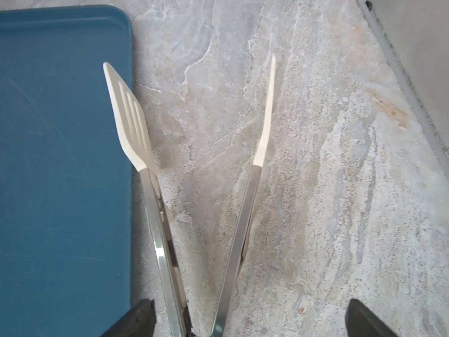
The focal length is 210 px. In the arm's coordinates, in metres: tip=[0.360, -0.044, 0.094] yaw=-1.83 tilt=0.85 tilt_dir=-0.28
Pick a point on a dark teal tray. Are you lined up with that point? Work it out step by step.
Dark teal tray: at (43, 174)
Where the gripper would land if it went straight down: (240, 299)
Error right in the image ≈ -0.176 m
Error up in the image ≈ 0.097 m
Image right, in the arm's axes = (cos(yaw), sin(yaw)) = (cos(-1.83), sin(-1.83)) = (-0.256, -0.967)
Image up, in the arm's axes = (-sin(yaw), cos(yaw)) = (0.967, -0.256)
Move = error right × image right + error up × image up = -0.176 × (-0.256, -0.967) + 0.097 × (0.967, -0.256) = (0.139, 0.145) m
Target = tip + move = (0.360, -0.044) + (0.139, 0.145) = (0.499, 0.101) m
Distance to move = √(0.139² + 0.145²) = 0.201 m
Lined up (within 0.02 m)? 0.201 ≥ 0.02, so no
